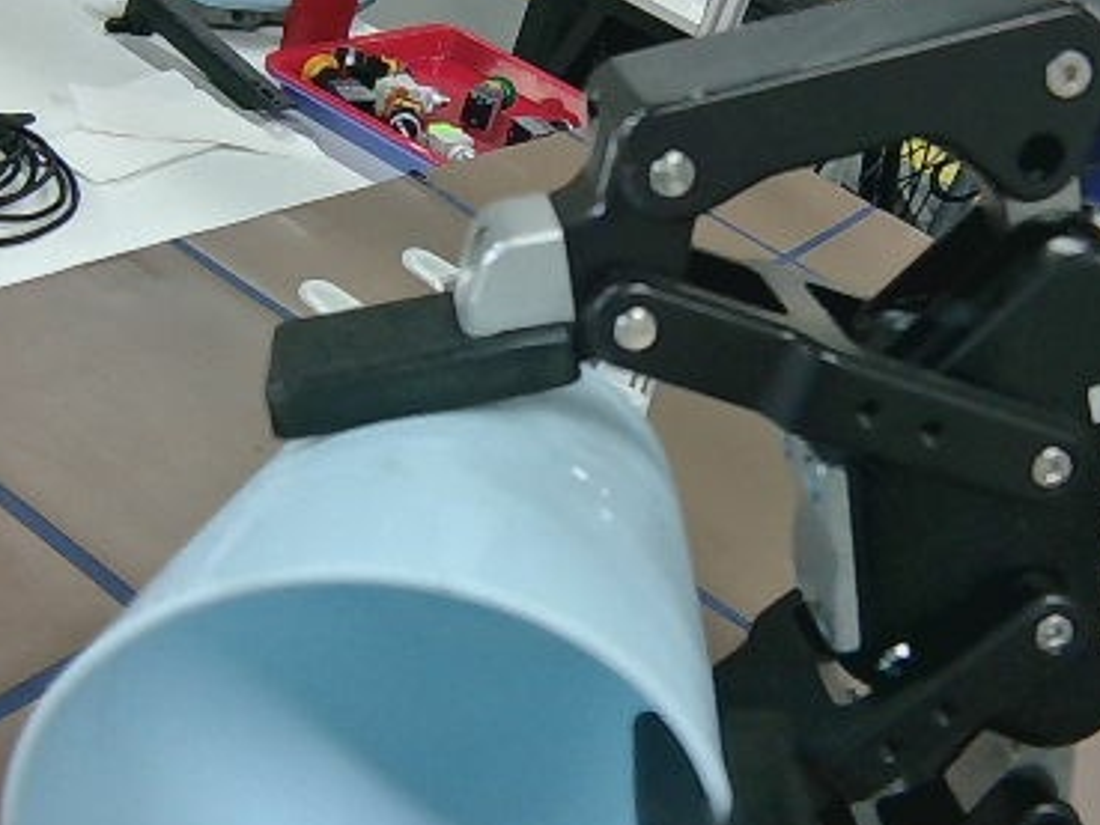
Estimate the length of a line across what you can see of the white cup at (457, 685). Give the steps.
True span ≈ 7.9 cm
Edges: (6, 783), (703, 632)
Span in the image = √((703 − 6)² + (783 − 632)²) = 713 px
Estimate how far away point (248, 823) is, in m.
0.177
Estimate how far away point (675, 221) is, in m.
0.162
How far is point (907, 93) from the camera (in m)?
0.158
